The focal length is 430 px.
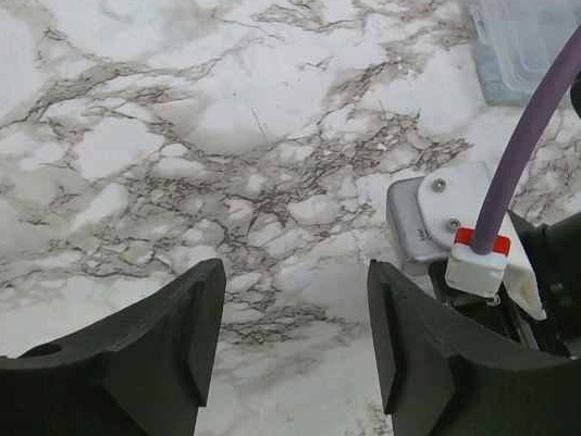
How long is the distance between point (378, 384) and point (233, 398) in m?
0.100

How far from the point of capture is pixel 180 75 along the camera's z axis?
32.6cm

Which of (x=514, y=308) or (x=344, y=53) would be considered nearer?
(x=514, y=308)

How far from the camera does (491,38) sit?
37.4 cm

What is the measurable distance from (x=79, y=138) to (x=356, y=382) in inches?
9.88

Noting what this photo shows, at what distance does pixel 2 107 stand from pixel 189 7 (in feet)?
0.511

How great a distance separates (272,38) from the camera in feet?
1.168

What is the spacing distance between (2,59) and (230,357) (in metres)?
0.252

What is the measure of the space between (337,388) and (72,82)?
28.1 centimetres

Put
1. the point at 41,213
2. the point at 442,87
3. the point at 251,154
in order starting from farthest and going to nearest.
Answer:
the point at 442,87 → the point at 251,154 → the point at 41,213

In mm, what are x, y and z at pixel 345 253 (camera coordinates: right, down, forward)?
(41, 27, 317)

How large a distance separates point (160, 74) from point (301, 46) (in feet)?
0.394

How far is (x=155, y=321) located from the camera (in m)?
0.090

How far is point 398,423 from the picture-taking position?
0.099 metres

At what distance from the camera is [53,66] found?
0.998 ft

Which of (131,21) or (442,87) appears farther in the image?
(442,87)

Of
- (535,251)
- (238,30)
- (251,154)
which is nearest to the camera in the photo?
(535,251)

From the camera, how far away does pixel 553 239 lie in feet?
0.663

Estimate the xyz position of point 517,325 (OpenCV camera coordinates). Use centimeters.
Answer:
(10.2, 4.9, 18.6)

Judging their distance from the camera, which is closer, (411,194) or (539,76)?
(411,194)

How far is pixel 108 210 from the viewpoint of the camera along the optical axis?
28.5 cm

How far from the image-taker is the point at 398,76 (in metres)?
0.378

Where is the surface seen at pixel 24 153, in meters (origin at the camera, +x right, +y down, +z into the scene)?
(-0.172, -0.041, 0.283)
